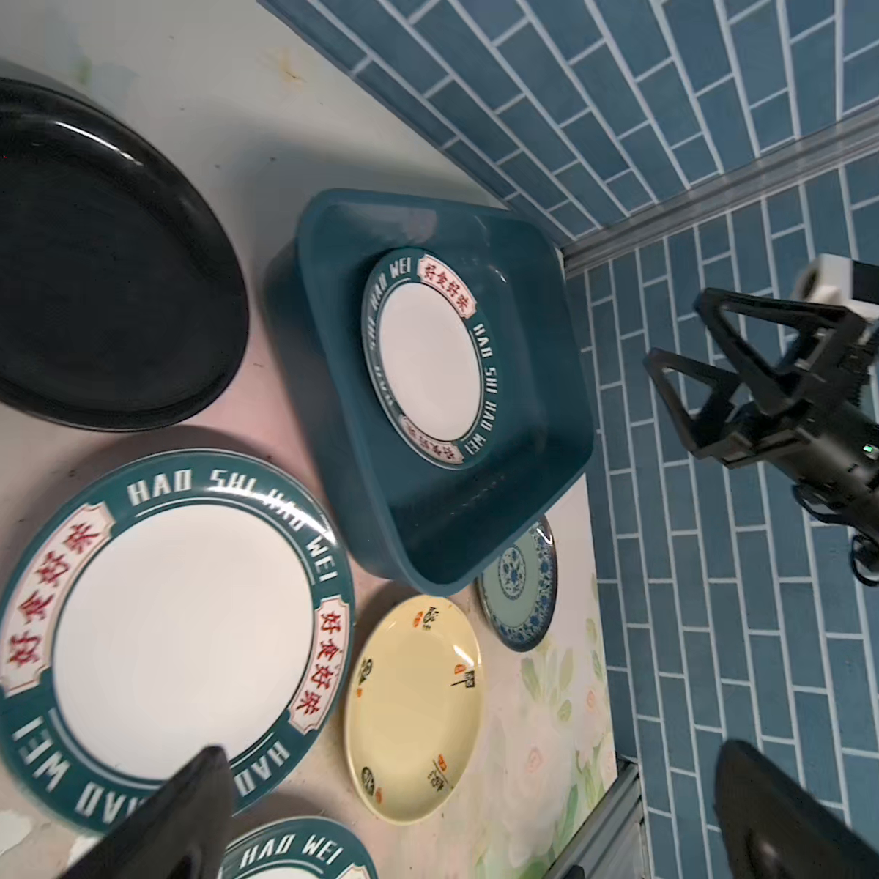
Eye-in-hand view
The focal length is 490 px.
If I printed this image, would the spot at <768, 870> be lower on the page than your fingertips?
yes

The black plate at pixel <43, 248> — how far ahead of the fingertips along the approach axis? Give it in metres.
0.189

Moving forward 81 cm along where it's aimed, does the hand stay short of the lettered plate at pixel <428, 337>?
no

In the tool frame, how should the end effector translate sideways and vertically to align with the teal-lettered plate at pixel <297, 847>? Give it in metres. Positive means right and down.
[-0.100, 0.221]

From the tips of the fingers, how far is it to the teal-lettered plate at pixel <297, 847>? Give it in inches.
10.5

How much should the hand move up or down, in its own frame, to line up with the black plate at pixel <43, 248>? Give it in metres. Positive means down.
-0.076

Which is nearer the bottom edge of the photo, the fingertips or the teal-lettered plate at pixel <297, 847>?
the teal-lettered plate at pixel <297, 847>

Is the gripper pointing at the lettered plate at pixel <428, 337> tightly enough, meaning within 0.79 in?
no

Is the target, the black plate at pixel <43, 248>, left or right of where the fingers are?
left

